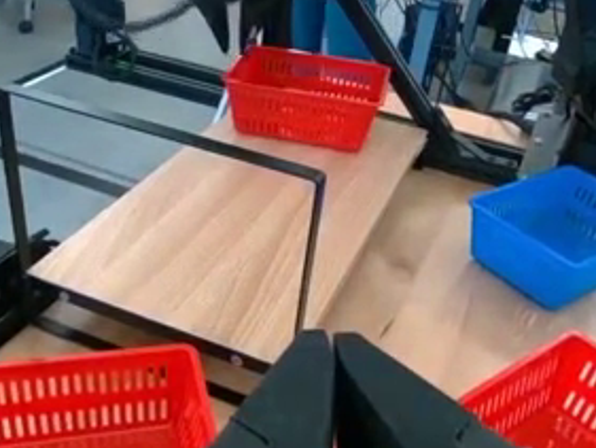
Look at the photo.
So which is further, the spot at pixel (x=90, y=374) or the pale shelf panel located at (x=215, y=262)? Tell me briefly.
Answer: The pale shelf panel located at (x=215, y=262), it's more distant.
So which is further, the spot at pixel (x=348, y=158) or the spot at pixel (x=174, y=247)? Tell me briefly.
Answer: The spot at pixel (x=348, y=158), it's more distant.
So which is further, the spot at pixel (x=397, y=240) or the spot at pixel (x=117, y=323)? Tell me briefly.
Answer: The spot at pixel (x=397, y=240), it's more distant.
